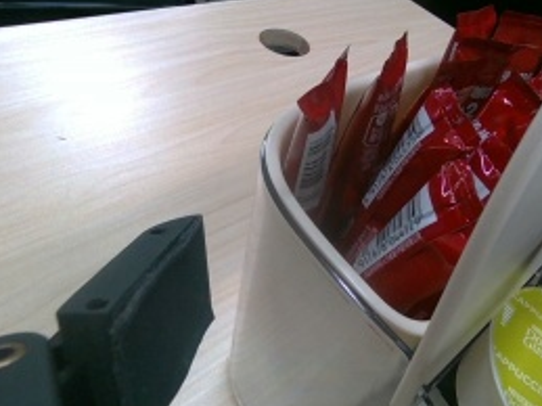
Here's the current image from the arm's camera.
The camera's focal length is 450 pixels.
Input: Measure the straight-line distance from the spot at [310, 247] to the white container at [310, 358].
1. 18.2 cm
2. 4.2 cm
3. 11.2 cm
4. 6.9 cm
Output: 2. 4.2 cm
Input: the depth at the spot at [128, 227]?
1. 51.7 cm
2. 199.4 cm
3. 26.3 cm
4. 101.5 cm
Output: 3. 26.3 cm
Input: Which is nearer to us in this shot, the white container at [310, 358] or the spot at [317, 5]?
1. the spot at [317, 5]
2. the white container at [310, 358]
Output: 2. the white container at [310, 358]
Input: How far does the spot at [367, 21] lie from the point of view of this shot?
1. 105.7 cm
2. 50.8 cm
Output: 2. 50.8 cm
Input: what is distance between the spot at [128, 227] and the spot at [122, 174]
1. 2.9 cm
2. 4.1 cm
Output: 2. 4.1 cm
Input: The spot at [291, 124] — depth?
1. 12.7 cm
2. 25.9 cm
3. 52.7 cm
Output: 1. 12.7 cm
